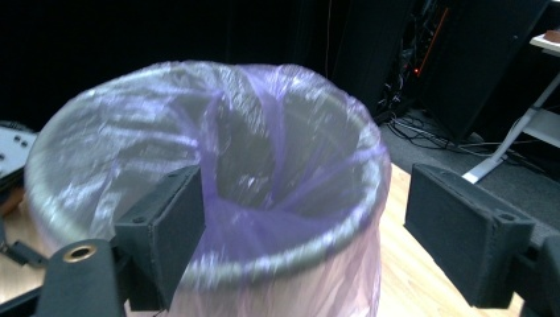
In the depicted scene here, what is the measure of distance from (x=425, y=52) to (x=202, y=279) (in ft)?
6.945

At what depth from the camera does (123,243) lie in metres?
0.064

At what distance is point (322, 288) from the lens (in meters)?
0.143

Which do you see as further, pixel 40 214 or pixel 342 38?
pixel 342 38

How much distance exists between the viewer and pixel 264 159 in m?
0.269

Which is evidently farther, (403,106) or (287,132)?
(403,106)

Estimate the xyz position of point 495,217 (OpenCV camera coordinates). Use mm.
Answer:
(49, 13, 64)

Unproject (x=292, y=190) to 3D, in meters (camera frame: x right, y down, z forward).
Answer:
(0.012, 0.029, 0.255)

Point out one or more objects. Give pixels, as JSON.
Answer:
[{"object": "bag-lined bin", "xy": [218, 198]}]

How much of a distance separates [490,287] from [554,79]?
6.190 feet

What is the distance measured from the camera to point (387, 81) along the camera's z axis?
174.6 centimetres

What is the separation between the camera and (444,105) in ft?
5.755

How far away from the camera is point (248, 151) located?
10.58 inches

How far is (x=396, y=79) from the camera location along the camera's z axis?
5.924 feet

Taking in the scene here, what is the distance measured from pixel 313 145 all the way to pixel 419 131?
190.2 centimetres

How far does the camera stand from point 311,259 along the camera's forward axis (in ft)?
0.420

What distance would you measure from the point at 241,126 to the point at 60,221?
6.20 inches

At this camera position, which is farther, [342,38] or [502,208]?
[342,38]
